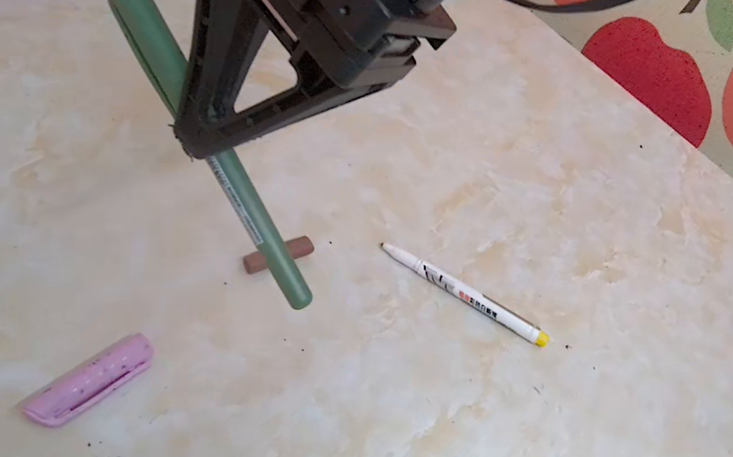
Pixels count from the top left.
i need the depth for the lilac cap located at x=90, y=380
31.8 cm

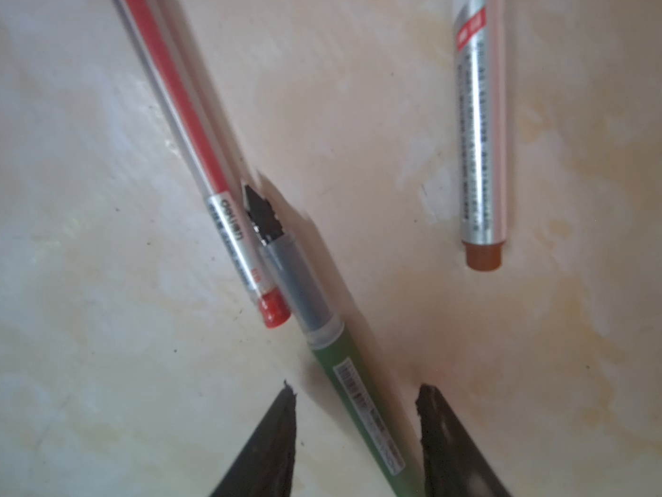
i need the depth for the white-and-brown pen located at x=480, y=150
6.8 cm

